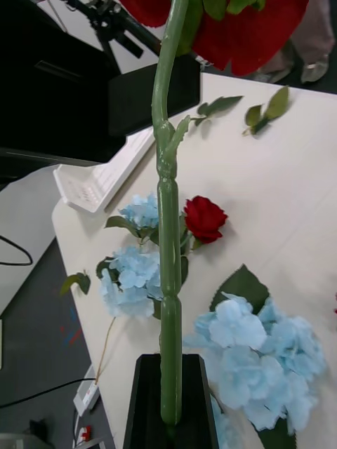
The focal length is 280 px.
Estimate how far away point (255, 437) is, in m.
0.35
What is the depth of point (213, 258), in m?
0.51
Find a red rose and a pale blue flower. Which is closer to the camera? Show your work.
Red rose: pixel (205, 220), depth ≈ 48.1 cm
Pale blue flower: pixel (226, 436), depth ≈ 34.5 cm
Depths: 34.5 < 48.1
Closer: pale blue flower
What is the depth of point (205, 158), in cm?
63.3
